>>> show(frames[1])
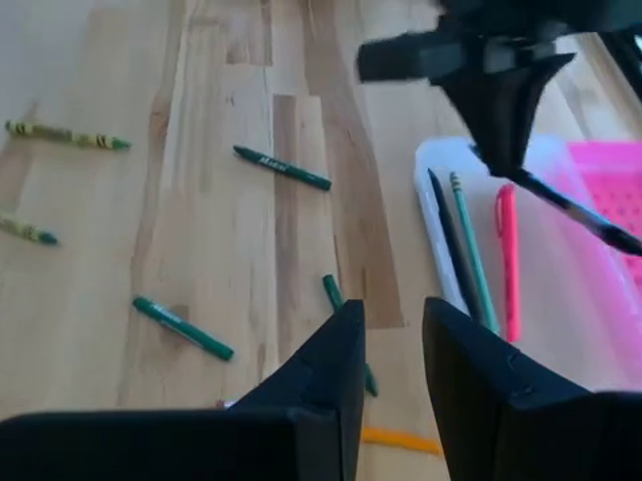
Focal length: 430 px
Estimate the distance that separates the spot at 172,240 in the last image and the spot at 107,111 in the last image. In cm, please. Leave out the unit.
14.2

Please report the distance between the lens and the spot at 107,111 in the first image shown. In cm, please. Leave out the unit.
37.5

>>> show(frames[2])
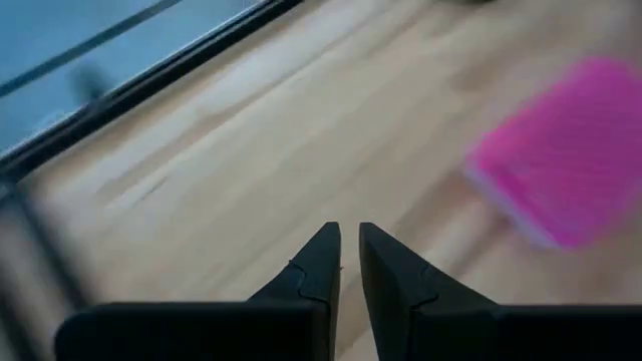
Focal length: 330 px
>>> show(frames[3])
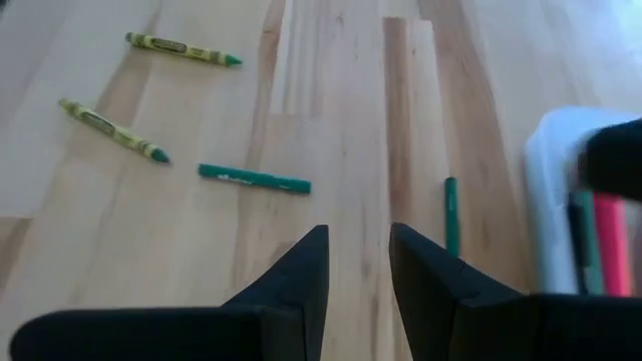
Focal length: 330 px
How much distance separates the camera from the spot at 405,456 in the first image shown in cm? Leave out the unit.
26.0

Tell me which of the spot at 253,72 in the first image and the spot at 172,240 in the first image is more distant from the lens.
spot at 253,72 in the first image

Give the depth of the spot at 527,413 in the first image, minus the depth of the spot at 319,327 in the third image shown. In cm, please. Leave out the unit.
-2.7

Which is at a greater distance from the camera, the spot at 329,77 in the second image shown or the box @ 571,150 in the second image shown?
spot at 329,77 in the second image shown

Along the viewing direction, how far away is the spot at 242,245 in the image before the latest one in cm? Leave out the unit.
33.2

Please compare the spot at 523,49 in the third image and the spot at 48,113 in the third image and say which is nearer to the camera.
spot at 48,113 in the third image

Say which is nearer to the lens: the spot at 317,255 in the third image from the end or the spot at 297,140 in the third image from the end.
spot at 317,255 in the third image from the end

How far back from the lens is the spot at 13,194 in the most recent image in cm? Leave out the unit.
20.4

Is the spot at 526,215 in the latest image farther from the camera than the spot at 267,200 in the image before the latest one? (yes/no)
no

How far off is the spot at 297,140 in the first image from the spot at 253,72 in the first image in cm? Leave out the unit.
9.2

